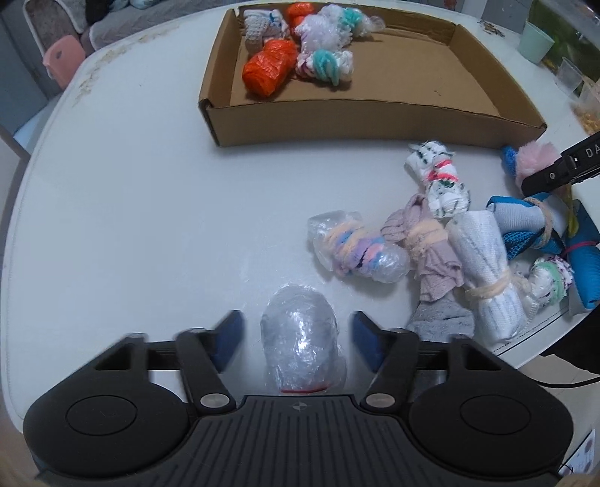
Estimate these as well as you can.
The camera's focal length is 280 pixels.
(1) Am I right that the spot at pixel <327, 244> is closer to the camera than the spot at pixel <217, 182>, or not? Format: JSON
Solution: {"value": true}
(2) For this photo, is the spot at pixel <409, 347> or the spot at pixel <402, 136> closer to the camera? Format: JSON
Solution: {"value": "spot at pixel <409, 347>"}
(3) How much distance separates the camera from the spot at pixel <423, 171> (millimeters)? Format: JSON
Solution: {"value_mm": 190}
